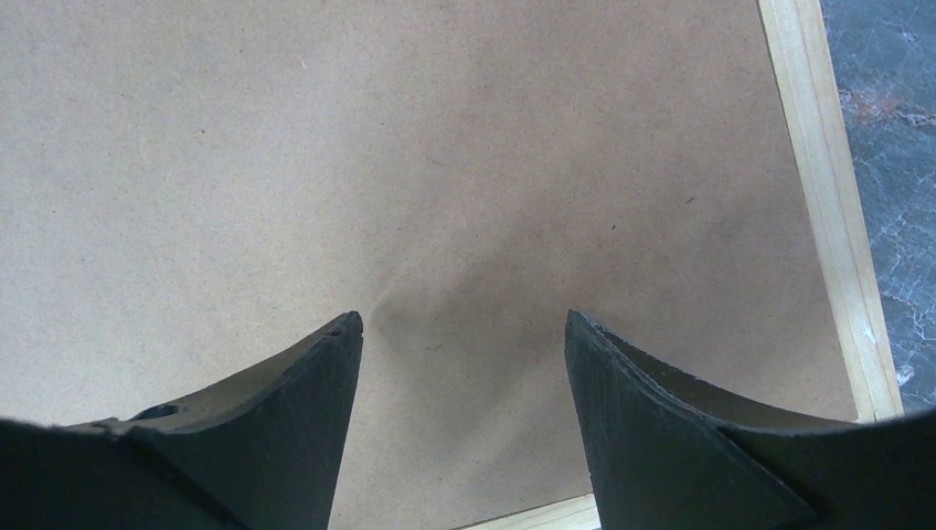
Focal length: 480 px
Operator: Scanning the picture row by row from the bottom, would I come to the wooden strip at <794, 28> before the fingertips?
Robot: No
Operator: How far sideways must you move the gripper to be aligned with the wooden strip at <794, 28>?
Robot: Right: 9.8 centimeters
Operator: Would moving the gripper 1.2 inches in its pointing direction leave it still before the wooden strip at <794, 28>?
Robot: Yes
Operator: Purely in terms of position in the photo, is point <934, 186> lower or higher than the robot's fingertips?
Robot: Higher
